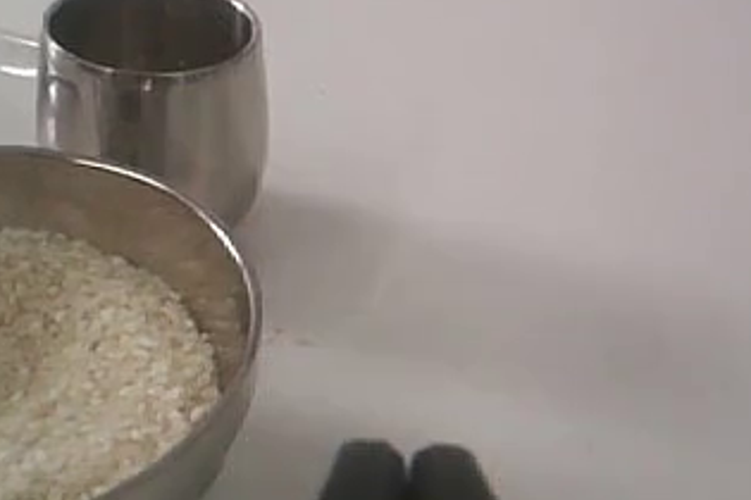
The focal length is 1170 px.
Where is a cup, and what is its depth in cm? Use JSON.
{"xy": [151, 89], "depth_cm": 36.3}
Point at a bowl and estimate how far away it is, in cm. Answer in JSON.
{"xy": [156, 491], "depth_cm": 26.0}
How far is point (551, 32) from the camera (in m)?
0.61
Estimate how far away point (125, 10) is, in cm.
39.6
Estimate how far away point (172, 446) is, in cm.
26.2
